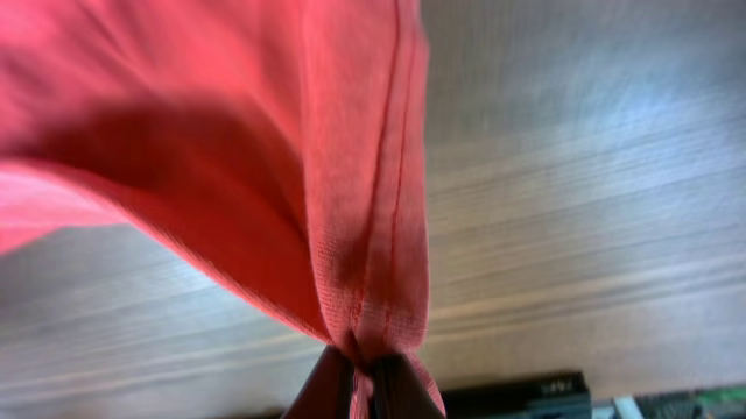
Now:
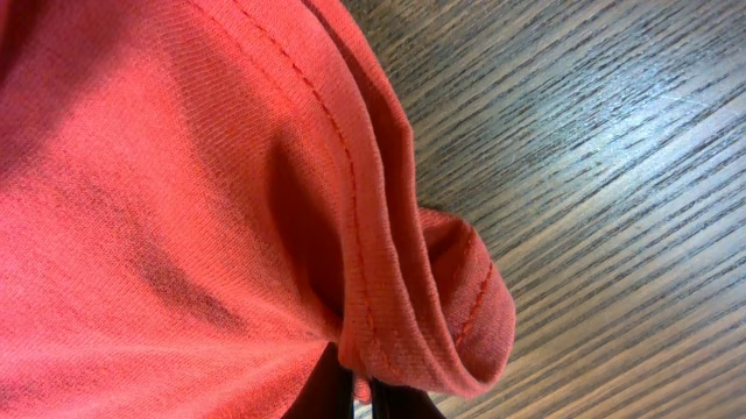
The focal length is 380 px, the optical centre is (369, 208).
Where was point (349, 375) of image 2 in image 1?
on the gripper
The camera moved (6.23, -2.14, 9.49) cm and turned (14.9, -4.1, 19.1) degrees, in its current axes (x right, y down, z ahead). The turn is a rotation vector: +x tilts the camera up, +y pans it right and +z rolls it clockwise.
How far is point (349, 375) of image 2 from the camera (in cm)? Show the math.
Same point in image 1: it moves with the camera, so can't triangulate
Depth ≈ 6.8 cm
